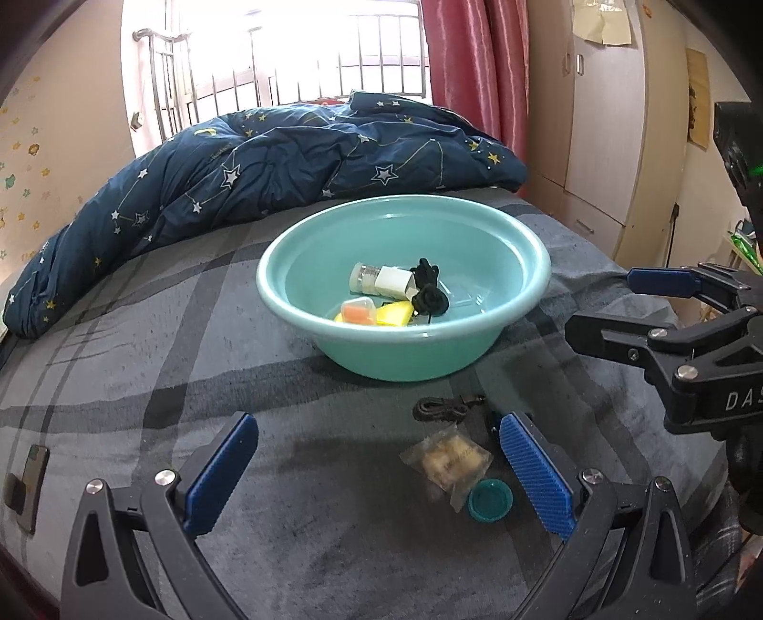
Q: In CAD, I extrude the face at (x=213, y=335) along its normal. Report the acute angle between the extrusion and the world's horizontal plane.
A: approx. 90°
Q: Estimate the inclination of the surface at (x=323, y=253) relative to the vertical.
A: approx. 24°
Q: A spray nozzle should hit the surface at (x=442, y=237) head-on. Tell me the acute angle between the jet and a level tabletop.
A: approx. 20°
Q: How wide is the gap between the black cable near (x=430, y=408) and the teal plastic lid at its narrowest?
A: approx. 5.5 cm
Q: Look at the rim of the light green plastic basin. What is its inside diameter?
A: approx. 25.6 cm
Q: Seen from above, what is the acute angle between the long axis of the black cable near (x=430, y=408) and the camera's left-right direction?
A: approx. 8°
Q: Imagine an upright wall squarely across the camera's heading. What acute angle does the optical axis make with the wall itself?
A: approx. 50°
